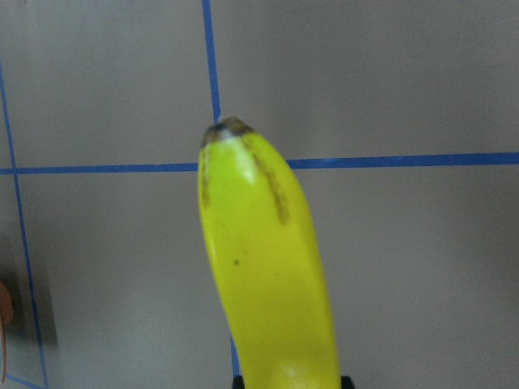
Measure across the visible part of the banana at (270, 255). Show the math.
Real span ≈ 3.4 cm
Edge pixels: (211, 269), (317, 245)
Apparent span = √((317 - 211)² + (269 - 245)²) = 109 px
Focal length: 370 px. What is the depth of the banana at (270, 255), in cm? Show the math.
Distance from the camera = focal length · real span / apparent span = 370 · 3.4 / 109 = 11.5 cm
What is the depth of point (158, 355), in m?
0.526
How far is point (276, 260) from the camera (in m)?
0.111
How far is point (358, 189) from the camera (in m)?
0.367
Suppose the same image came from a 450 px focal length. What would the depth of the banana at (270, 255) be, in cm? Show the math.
Distance from the camera = focal length · real span / apparent span = 450 · 3.4 / 109 = 14.0 cm
